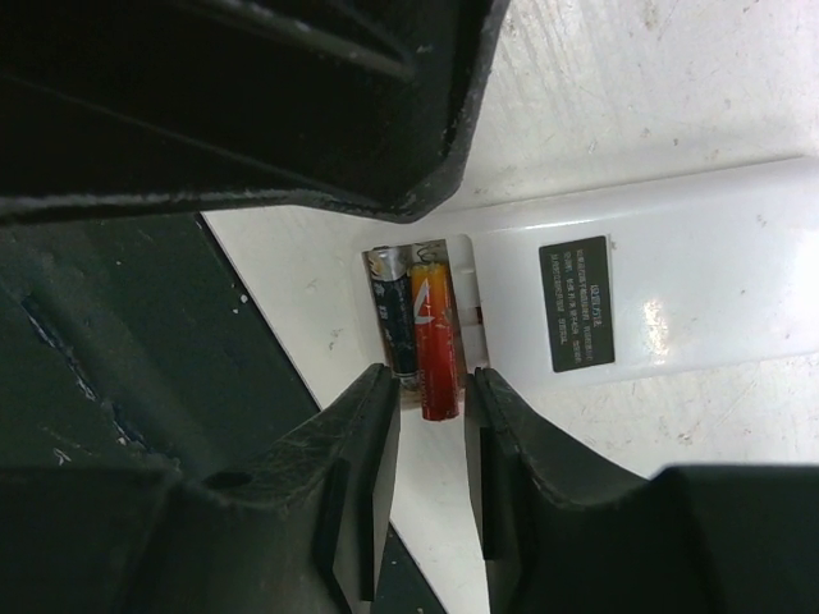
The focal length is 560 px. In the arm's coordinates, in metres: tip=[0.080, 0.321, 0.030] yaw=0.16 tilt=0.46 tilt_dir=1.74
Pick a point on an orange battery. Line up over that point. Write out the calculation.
Orange battery: pixel (431, 297)
Where the gripper would land: (430, 374)
Gap right in the image ≈ 0.001 m
Gap up in the image ≈ 0.021 m
Image right, in the arm's axes = (cos(yaw), sin(yaw)) = (cos(0.16), sin(0.16)) = (0.987, 0.159)
Image up, in the arm's axes = (-sin(yaw), cos(yaw)) = (-0.159, 0.987)
Move = gap right × image right + gap up × image up = 0.001 × (0.987, 0.159) + 0.021 × (-0.159, 0.987) = (-0.002, 0.021) m
New position = tip + move = (0.080, 0.321) + (-0.002, 0.021) = (0.078, 0.342) m
Distance to move = √((-0.002)² + 0.021²) = 0.021 m
Lined up before moving (within 0.02 m)? 0.021 ≥ 0.02, so no
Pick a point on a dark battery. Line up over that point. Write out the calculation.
Dark battery: pixel (387, 259)
Where the gripper would land: (430, 374)
Gap right in the image ≈ -0.010 m
Gap up in the image ≈ 0.030 m
Image right, in the arm's axes = (cos(yaw), sin(yaw)) = (cos(0.16), sin(0.16)) = (0.987, 0.159)
Image up, in the arm's axes = (-sin(yaw), cos(yaw)) = (-0.159, 0.987)
Move = gap right × image right + gap up × image up = -0.010 × (0.987, 0.159) + 0.030 × (-0.159, 0.987) = (-0.015, 0.028) m
New position = tip + move = (0.080, 0.321) + (-0.015, 0.028) = (0.065, 0.349) m
Distance to move = √((-0.015)² + 0.028²) = 0.032 m
Lined up before moving (within 0.02 m)? 0.032 ≥ 0.02, so no
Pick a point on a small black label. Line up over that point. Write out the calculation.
Small black label: pixel (571, 261)
Where the gripper would land: (430, 374)
Gap right in the image ≈ 0.036 m
Gap up in the image ≈ 0.031 m
Image right, in the arm's axes = (cos(yaw), sin(yaw)) = (cos(0.16), sin(0.16)) = (0.987, 0.159)
Image up, in the arm's axes = (-sin(yaw), cos(yaw)) = (-0.159, 0.987)
Move = gap right × image right + gap up × image up = 0.036 × (0.987, 0.159) + 0.031 × (-0.159, 0.987) = (0.031, 0.036) m
New position = tip + move = (0.080, 0.321) + (0.031, 0.036) = (0.111, 0.357) m
Distance to move = √(0.031² + 0.036²) = 0.048 m
Lined up before moving (within 0.02 m)? 0.048 ≥ 0.02, so no
